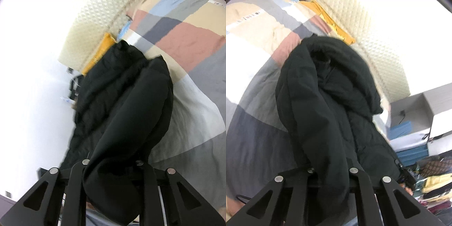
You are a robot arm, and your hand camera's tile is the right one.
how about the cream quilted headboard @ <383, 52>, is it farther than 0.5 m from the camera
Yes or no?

Yes.

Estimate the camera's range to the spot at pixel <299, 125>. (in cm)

It's about 9.2 cm away.

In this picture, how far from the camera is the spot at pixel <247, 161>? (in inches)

Estimated at 4.5 in.

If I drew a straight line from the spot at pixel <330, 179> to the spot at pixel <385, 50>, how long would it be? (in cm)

Just about 130.0 cm.

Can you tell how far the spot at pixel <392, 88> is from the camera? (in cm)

The depth is 133.3 cm.

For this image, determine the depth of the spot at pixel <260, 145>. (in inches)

Maybe 5.9 in.

